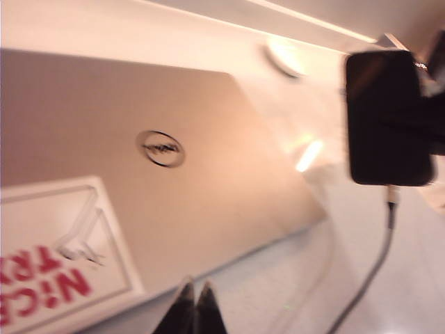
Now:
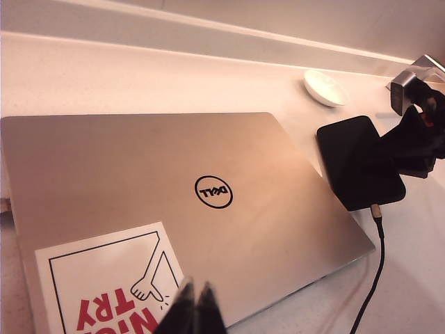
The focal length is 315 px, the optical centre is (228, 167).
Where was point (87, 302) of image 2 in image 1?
[3, 259]
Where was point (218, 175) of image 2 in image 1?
[169, 133]
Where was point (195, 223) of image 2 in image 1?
[140, 180]
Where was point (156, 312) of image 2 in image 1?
[87, 273]
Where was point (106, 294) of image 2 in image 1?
[27, 252]
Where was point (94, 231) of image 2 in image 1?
[14, 182]
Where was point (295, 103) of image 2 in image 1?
[257, 68]
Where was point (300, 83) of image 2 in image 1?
[263, 48]
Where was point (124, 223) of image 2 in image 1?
[53, 175]
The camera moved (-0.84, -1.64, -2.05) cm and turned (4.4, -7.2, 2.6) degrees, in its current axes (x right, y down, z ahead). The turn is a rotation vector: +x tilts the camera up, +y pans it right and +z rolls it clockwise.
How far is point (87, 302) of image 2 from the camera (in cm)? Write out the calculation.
In image 1: (3, 259)
Lens distortion: small
Corrected for the turn = (3, 259) rotated by (-4.4, 7.2, -2.6) degrees = (58, 287)
Shift in x = 58 - 87 = -29 px
Pixels from centre = 58 - 228 = -170 px
Depth = (focal length × move right - pixels from centre × move ahead) / shift = (315 × (-0.84) - (-170) × (-2.05)) / (-29) = (-264.6 - 348.5) / (-29) = -613.1 / (-29) = 21.1 cm
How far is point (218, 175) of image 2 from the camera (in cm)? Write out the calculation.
In image 1: (169, 133)
Lens distortion: small
Corrected for the turn = (169, 133) rotated by (-4.4, 7.2, -2.6) degrees = (209, 159)
Shift in y = 159 - 175 = -16 px
Pixels from centre = 159 - 167 = -8 px
Depth = (focal length × move down - pixels from centre × move ahead) / shift = (315 × (-1.64) - (-8) × (-2.05)) / (-16) = (-516.6 - 16.4) / (-16) = -533 / (-16) = 33.3 cm
